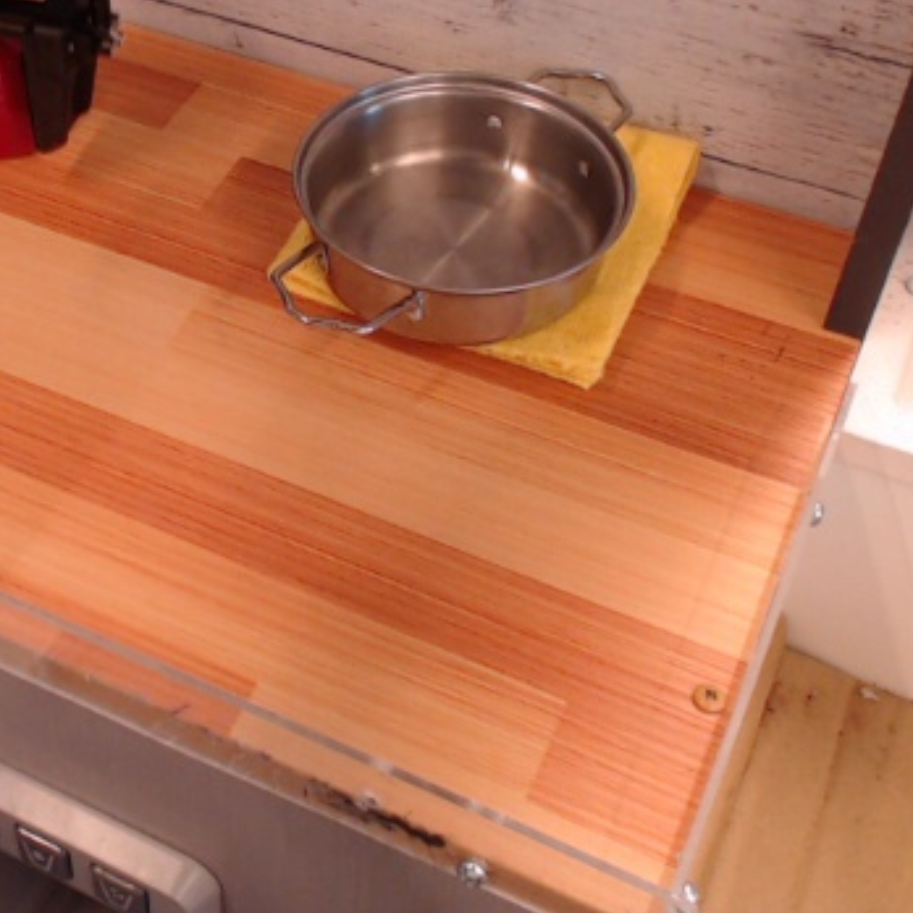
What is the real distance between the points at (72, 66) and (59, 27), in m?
0.016
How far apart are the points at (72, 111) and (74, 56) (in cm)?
3.5
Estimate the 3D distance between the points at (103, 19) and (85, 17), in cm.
0.7
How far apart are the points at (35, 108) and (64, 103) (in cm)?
1.1
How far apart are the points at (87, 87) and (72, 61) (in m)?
0.030
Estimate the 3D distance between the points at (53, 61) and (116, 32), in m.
0.022
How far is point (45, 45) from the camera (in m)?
0.489
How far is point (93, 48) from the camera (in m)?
0.495
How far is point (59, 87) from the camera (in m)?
0.499
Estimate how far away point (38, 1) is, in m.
0.501
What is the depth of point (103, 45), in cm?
49.3
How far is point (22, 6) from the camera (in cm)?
49.9
